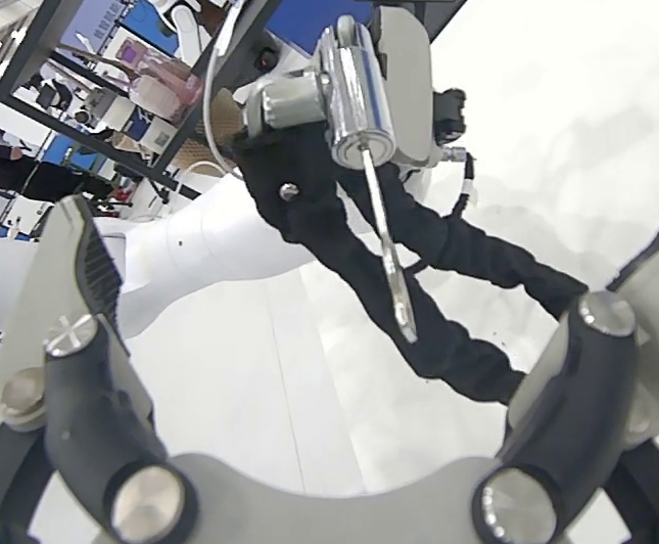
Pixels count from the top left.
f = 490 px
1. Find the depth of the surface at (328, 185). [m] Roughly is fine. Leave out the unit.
0.17
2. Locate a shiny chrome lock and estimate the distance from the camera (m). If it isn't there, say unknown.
(356, 102), 0.13 meters
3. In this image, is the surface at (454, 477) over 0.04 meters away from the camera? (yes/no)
Yes.
